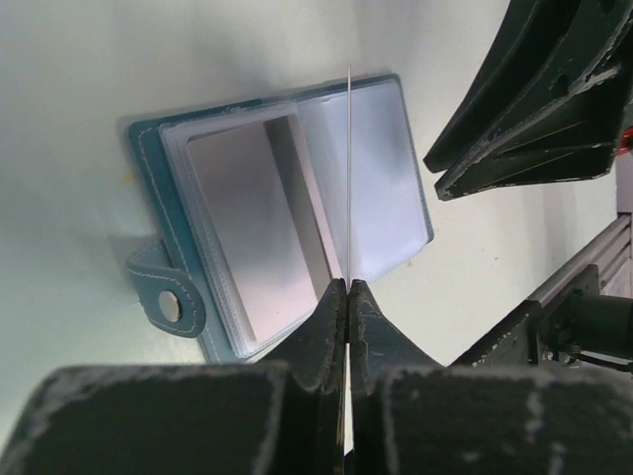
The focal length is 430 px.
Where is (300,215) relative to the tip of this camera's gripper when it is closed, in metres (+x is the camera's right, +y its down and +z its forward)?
(-0.018, -0.028, 0.043)

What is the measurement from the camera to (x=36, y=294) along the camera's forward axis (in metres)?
0.140

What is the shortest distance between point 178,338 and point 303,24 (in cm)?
15.2

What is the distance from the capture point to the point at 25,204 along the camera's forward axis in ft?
0.451

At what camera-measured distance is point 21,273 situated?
0.137 m

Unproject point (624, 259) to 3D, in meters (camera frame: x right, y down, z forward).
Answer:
(0.483, 0.035, 0.622)

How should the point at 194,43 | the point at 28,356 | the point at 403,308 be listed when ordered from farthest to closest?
the point at 403,308
the point at 194,43
the point at 28,356

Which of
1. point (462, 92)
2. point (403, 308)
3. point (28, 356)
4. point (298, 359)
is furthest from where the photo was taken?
point (462, 92)

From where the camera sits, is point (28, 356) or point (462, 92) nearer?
point (28, 356)

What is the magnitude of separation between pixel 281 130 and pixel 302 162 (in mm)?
17

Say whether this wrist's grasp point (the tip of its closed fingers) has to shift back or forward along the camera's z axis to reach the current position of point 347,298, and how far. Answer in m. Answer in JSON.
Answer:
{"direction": "back", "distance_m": 0.026}

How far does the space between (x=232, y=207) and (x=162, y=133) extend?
0.036m

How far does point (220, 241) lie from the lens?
6.60 inches

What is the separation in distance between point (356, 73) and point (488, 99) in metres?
0.072

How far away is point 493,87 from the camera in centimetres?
18.8

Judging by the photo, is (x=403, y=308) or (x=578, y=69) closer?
(x=578, y=69)

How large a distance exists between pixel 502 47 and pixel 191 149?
0.139m

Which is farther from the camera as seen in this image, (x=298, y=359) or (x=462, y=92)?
(x=462, y=92)

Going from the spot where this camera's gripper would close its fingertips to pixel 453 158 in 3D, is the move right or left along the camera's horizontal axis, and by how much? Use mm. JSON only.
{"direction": "right", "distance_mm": 58}

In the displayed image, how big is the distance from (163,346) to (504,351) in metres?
0.295

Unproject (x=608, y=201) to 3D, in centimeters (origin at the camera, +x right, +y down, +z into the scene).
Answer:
(40.8, -5.1, 55.6)

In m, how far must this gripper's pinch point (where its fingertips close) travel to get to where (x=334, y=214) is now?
0.064

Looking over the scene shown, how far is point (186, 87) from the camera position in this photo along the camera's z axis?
16.8 cm

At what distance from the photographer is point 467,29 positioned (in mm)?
299

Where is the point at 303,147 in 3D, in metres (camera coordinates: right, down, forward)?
(-0.005, -0.040, 0.191)

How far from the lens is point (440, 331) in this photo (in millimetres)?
291

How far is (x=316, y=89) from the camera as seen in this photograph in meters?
0.208
